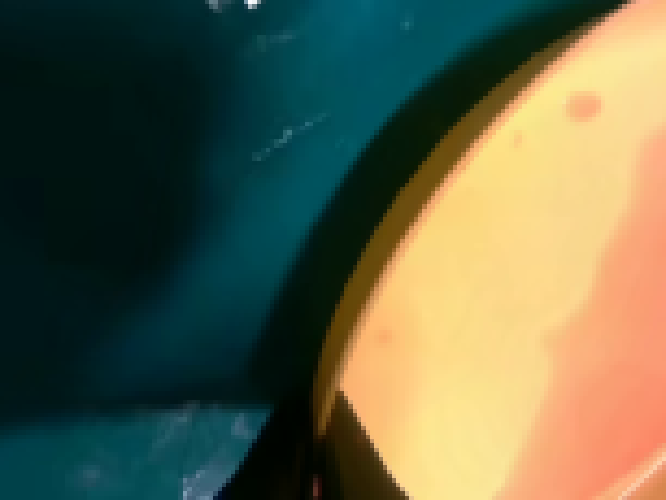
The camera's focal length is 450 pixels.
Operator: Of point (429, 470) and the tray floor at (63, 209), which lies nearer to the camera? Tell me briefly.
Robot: The tray floor at (63, 209).
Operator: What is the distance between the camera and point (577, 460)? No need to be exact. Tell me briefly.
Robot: 6 inches, roughly.
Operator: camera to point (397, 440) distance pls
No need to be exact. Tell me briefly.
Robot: Around 4 inches.
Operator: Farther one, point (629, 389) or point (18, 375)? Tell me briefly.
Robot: That would be point (629, 389).
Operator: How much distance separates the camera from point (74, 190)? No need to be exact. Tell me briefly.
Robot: It's 3 inches away.
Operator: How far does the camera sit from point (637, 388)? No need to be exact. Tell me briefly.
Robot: Looks like 6 inches.
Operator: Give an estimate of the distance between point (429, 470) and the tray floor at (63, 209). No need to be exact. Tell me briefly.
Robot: Somewhere around 4 inches.
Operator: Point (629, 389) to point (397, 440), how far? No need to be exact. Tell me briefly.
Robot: Around 3 inches, point to point.
